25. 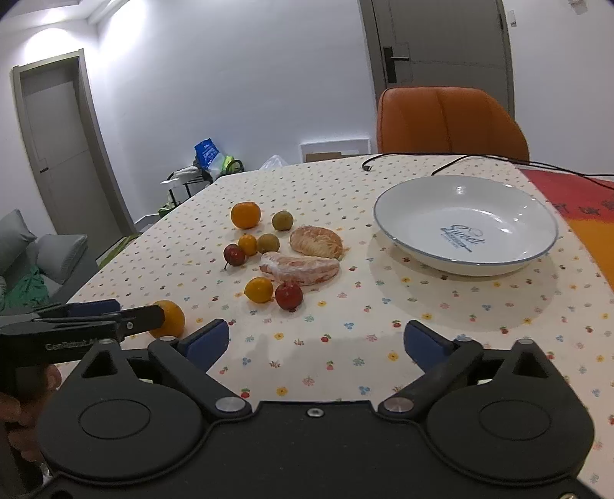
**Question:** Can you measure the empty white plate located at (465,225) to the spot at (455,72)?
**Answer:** 157.9 centimeters

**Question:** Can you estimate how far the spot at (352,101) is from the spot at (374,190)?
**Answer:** 142.9 centimeters

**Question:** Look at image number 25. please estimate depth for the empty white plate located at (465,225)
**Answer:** 30.8 centimeters

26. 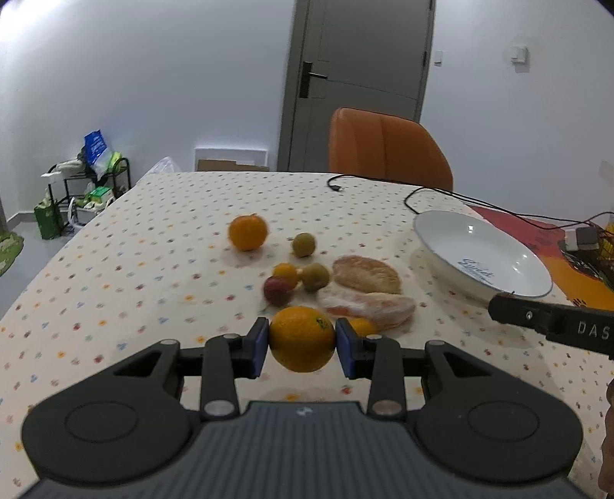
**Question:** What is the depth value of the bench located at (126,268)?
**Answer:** 25.1 centimeters

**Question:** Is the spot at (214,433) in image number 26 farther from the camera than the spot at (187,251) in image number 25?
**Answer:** no

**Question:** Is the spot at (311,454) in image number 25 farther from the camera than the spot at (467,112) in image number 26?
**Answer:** no

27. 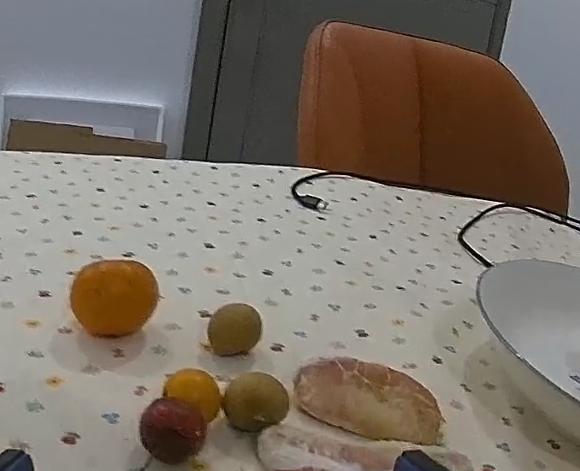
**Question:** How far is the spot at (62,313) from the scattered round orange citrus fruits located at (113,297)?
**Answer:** 4.4 centimeters

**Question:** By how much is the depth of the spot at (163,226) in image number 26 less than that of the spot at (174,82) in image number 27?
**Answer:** 140.8 centimeters

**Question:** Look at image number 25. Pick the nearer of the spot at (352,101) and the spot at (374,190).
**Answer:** the spot at (374,190)

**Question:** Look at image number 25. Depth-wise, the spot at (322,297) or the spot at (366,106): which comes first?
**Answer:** the spot at (322,297)

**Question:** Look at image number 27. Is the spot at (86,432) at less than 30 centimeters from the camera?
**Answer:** yes

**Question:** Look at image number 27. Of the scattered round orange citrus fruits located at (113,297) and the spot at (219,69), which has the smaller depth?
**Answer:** the scattered round orange citrus fruits located at (113,297)

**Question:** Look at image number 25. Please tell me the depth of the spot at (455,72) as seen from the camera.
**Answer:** 130.3 centimeters

